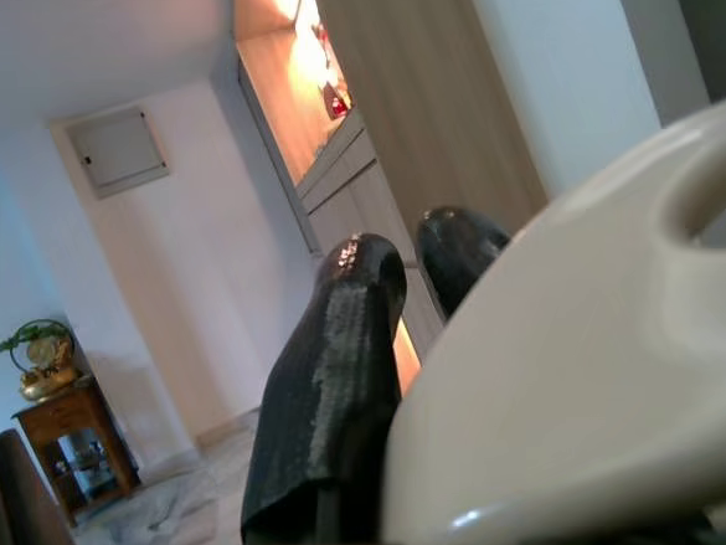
[request] How far apart are pixel (696, 529) and pixel (327, 473) in real space, point to point? Tell me briefly.
[reply] About 2.2 inches.
[request] How far does the camera sit from pixel (566, 428)? Tell me briefly.
[reply] I'd say 2.7 inches.
[request] i need the depth for pixel (336, 519)
Tell me briefly.
[reply] About 3.5 inches.
[request] Given pixel (696, 529) and pixel (327, 473), return the one farther from the camera. Tell me briefly.
[reply] The more distant is pixel (327, 473).
